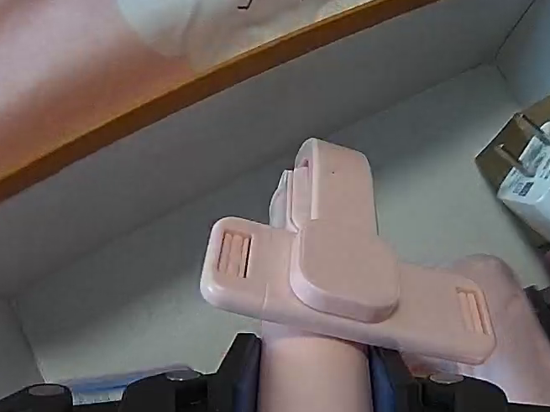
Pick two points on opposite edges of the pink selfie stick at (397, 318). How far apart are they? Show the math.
True span ≈ 5.2 cm
Opposite edges: (263, 348), (484, 300)
Apparent span = √((484 − 263)² + (348 − 300)²) = 226 px
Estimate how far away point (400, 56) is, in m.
0.275
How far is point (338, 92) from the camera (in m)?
0.275
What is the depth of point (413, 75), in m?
0.306
